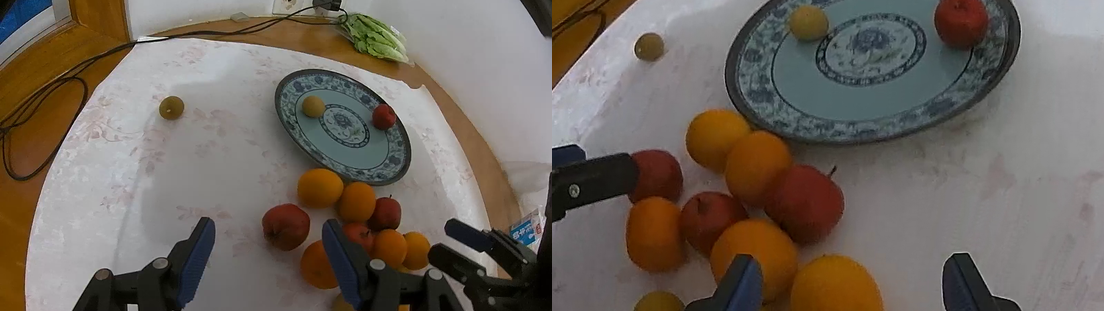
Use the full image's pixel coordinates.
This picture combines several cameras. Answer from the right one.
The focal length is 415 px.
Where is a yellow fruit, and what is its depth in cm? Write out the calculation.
Pixel: (809, 22)
Endpoints: (787, 24), (829, 24)
Size in pixels = 829 − 787 = 42 px
Physical size ≈ 2.7 cm
Depth = focal length × physical size ÷ size in pixels = 415 × 2.7 ÷ 42 = 26.7 cm
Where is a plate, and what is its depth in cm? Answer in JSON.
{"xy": [787, 115], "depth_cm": 21.8}
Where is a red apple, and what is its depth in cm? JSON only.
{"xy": [962, 19], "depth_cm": 20.4}
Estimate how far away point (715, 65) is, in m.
0.279
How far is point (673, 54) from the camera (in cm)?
30.3
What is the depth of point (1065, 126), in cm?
18.4
